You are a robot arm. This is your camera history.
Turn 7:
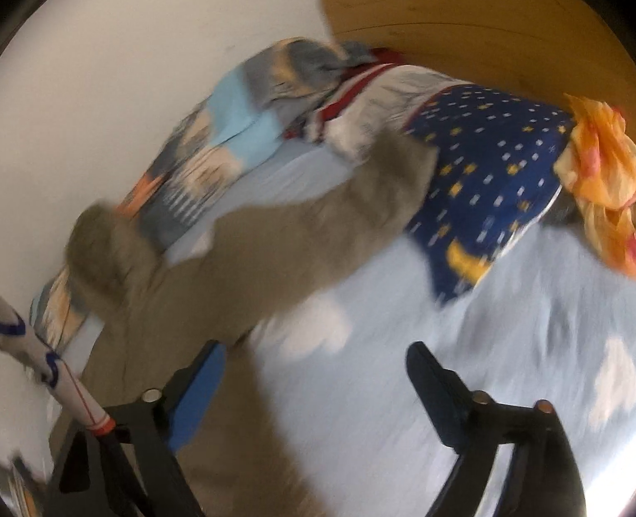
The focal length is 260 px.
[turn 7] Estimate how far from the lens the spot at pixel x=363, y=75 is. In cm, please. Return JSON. {"estimate_cm": 52}
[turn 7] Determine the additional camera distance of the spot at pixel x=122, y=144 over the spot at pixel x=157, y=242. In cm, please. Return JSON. {"estimate_cm": 19}
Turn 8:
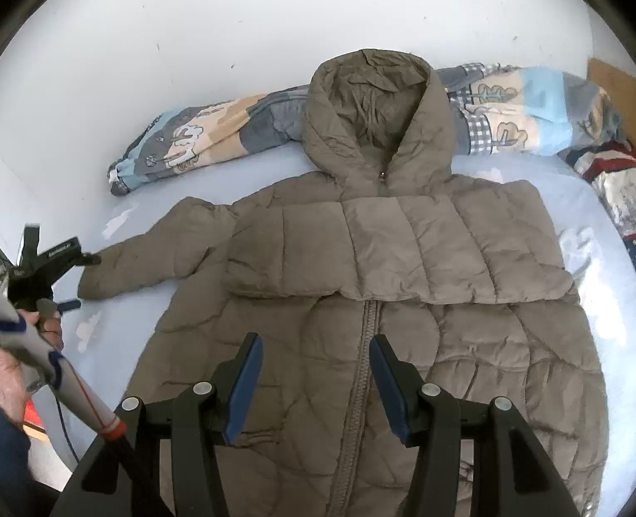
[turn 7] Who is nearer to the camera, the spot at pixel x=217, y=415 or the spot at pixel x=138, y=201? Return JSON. {"estimate": "spot at pixel x=217, y=415"}
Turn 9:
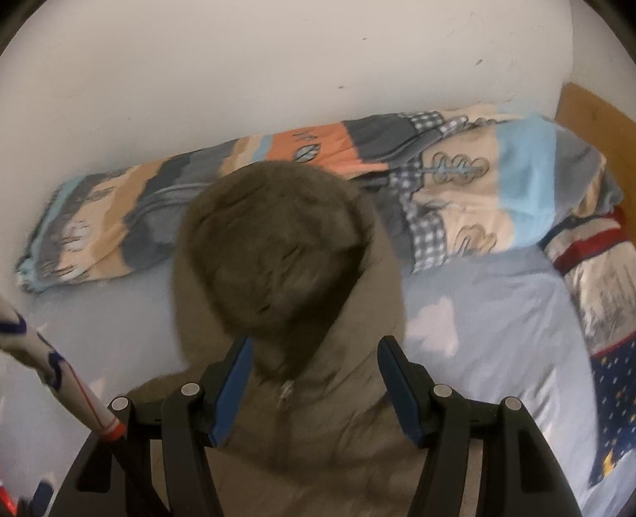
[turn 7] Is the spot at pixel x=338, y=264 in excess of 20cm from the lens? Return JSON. {"estimate": true}
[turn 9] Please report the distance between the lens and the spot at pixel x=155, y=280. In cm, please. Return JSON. {"estimate_cm": 45}
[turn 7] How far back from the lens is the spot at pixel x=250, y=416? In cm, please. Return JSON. {"estimate_cm": 25}
